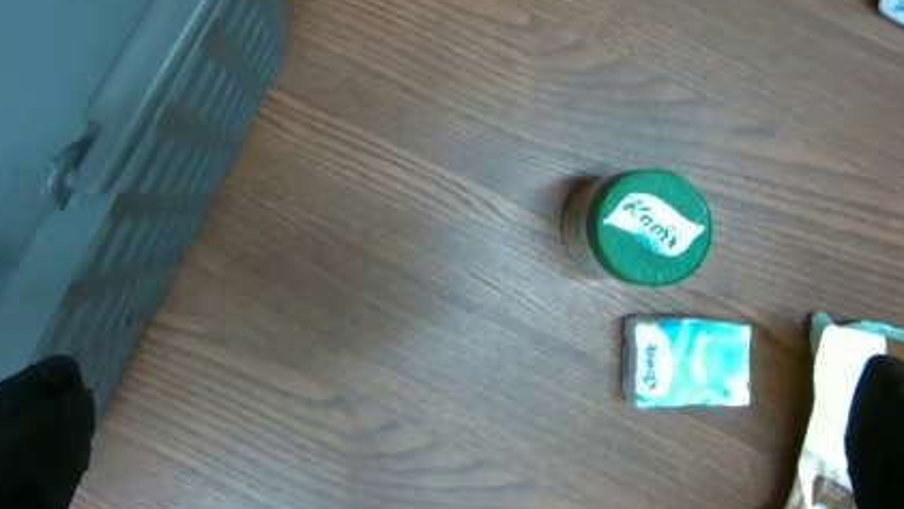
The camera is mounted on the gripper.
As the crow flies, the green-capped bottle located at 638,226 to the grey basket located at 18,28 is 402 millimeters.
